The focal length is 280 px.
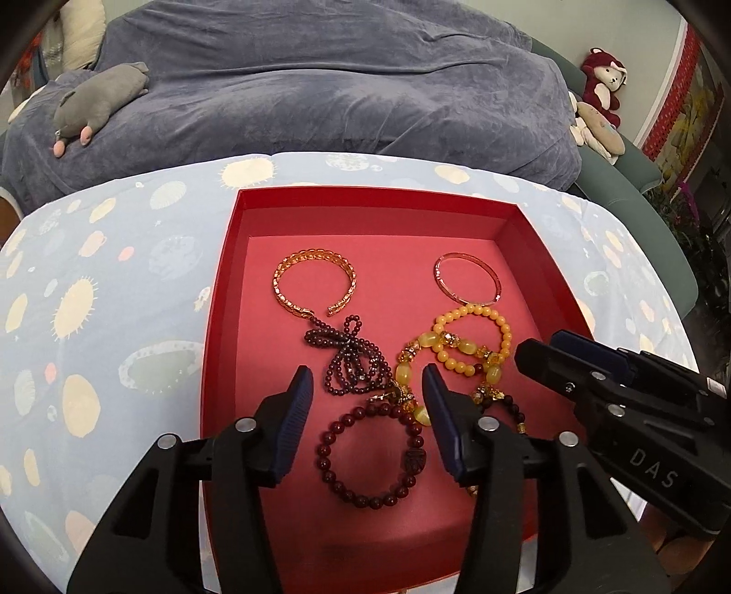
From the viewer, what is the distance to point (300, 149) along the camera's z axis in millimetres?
636

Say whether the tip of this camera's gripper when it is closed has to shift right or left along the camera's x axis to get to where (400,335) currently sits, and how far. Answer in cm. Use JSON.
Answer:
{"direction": "right", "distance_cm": 2.4}

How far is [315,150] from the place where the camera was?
2.134 ft

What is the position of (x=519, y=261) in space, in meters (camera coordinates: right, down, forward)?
(0.140, -0.032, 0.228)

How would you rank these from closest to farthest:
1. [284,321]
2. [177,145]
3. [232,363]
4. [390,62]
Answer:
[232,363] → [284,321] → [177,145] → [390,62]

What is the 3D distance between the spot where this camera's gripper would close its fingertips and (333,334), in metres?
0.045

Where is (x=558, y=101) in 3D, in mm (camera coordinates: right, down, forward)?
(861, -875, 804)

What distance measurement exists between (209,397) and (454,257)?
8.42 inches

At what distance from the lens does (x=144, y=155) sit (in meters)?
0.495

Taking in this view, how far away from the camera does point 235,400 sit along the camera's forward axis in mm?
143

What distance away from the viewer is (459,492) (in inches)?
5.15

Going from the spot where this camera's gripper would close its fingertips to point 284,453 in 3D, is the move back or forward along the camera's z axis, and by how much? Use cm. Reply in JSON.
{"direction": "back", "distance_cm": 5.7}

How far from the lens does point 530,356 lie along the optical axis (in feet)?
0.382

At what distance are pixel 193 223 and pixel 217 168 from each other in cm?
9.8

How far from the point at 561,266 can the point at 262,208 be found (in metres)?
0.318

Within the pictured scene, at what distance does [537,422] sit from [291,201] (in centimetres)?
24.4

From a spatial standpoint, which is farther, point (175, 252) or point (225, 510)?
point (175, 252)

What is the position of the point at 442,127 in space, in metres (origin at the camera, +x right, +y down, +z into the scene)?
(0.220, -0.483, 0.678)

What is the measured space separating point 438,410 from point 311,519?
9.8cm

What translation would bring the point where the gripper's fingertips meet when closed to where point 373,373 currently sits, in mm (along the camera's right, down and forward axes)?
(5, 12, 35)

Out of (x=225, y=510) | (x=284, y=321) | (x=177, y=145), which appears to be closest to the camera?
(x=225, y=510)

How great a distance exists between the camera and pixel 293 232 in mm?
218

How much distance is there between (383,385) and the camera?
0.162 m

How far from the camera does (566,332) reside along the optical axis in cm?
13.5

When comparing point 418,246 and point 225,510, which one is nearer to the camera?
point 225,510

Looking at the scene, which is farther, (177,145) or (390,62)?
(390,62)

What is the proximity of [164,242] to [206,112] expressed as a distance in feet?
1.878
